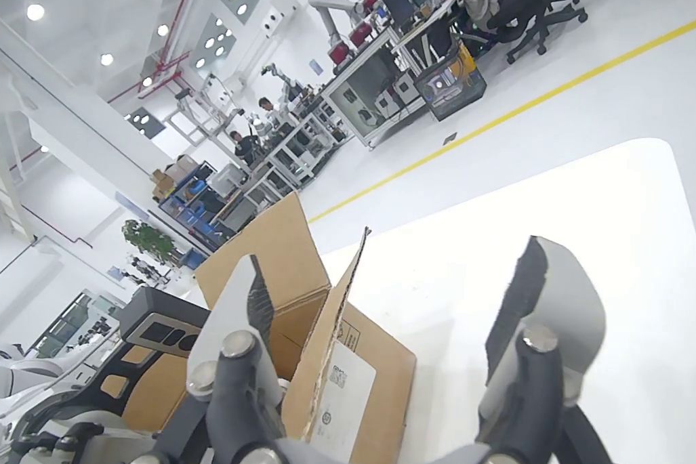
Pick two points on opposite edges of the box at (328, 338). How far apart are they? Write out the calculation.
True size ≈ 32.5 cm
Edge pixels: (254, 219), (398, 451)
Size in the image = √((398 − 254)² + (451 − 219)²) = 273 px
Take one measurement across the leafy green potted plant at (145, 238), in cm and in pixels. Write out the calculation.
True size ≈ 97.0 cm
Edge pixels: (122, 227), (181, 256)
Size in the image = √((181 − 122)² + (256 − 227)²) = 66 px
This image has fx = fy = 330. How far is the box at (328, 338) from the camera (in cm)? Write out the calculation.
Distance = focal length × true size / size in the image = 330 × 32.5 / 273 = 39.3 cm
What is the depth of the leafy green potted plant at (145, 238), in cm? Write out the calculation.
Distance = focal length × true size / size in the image = 330 × 97.0 / 66 = 485.0 cm
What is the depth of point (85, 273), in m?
5.047
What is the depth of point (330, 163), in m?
5.186
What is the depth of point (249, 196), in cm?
490.5
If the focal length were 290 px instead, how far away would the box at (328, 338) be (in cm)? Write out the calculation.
Distance = focal length × true size / size in the image = 290 × 32.5 / 273 = 34.5 cm
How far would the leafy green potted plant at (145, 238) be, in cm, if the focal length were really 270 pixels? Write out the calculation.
Distance = focal length × true size / size in the image = 270 × 97.0 / 66 = 396.8 cm
